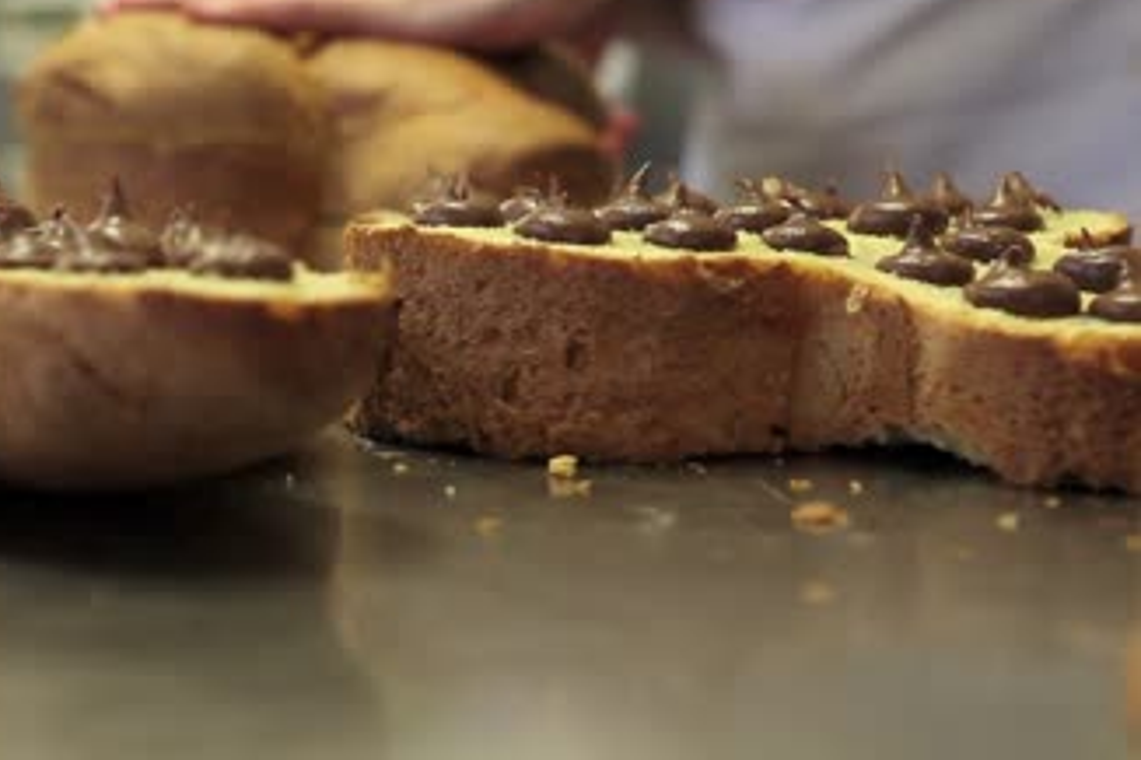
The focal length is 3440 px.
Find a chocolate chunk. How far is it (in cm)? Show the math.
Pixel: (1023, 288)
Edge pixels: (967, 285), (1076, 299)
Apparent span = √((1076 − 967)² + (299 − 285)²) = 110 px
Actual span ≈ 3.0 cm
Depth = focal length × actual span ÷ apparent span = 3440 × 3.0 ÷ 110 = 93.8 cm
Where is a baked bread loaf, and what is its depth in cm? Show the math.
Pixel: (299, 120)
Edge pixels: (19, 113), (614, 134)
Apparent span = √((614 − 19)² + (134 − 113)²) = 595 px
Actual span ≈ 22.4 cm
Depth = focal length × actual span ÷ apparent span = 3440 × 22.4 ÷ 595 = 129.5 cm
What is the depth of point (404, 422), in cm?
98.7
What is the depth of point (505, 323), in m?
0.976
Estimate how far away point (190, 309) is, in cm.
84.1
